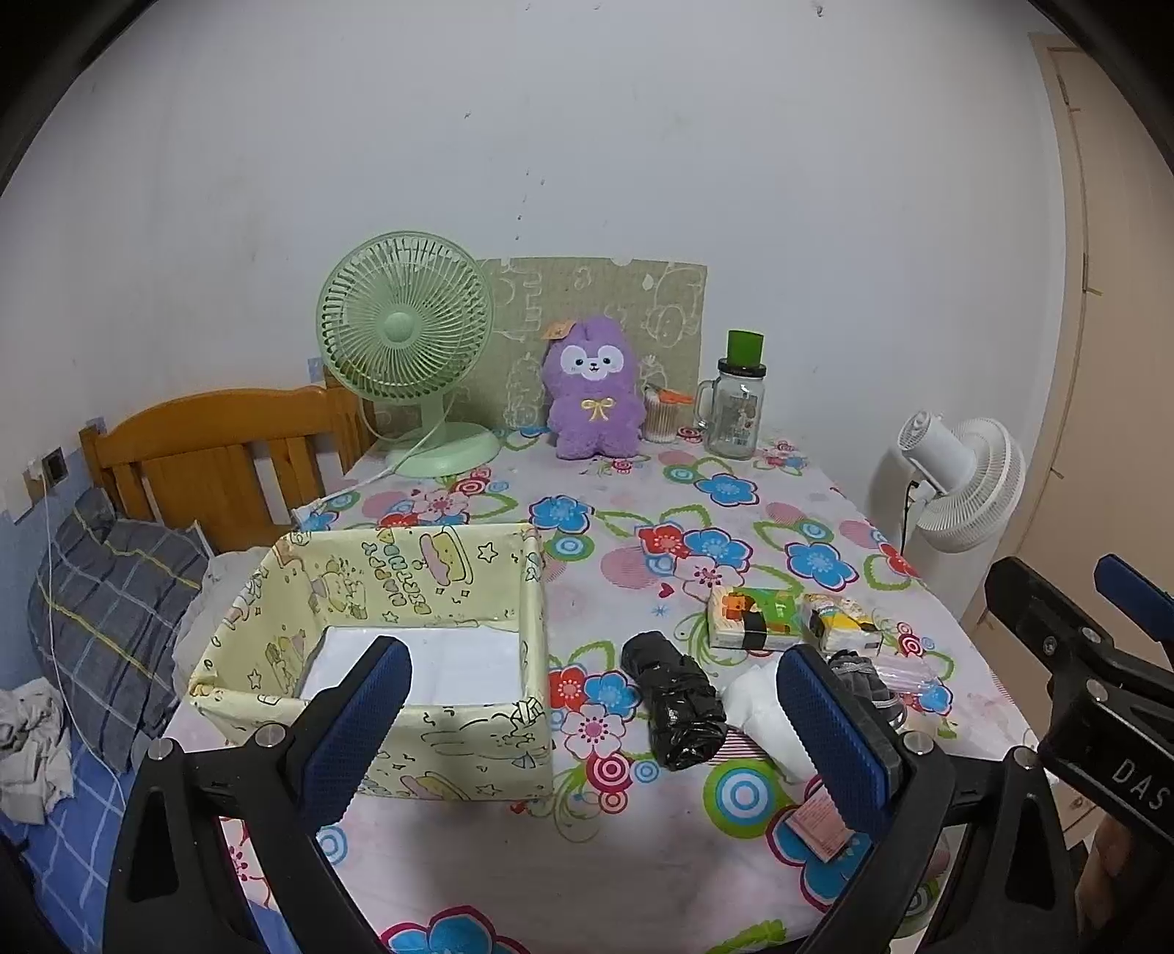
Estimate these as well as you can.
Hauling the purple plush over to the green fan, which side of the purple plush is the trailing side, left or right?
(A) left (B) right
B
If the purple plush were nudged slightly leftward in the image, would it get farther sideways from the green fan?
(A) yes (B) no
B
